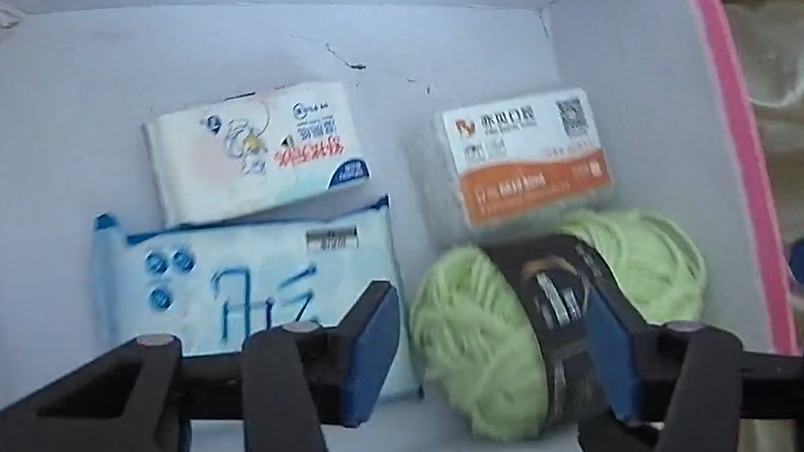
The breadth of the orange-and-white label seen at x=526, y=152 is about 0.048 metres.
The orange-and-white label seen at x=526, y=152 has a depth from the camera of 0.290 metres.
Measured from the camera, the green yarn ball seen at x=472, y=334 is 0.228 metres away.
